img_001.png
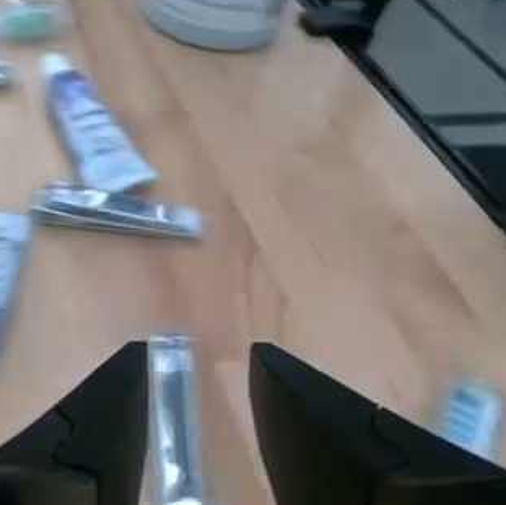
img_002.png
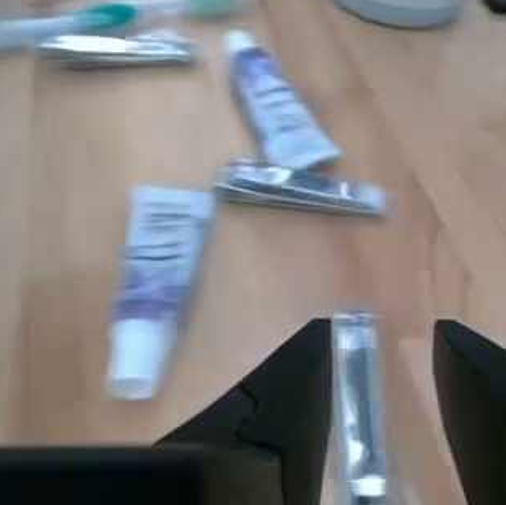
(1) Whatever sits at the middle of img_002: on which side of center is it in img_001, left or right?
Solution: Left.
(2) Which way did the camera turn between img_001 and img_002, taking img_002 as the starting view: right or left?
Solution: Right.
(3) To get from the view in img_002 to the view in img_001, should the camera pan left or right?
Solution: Right.
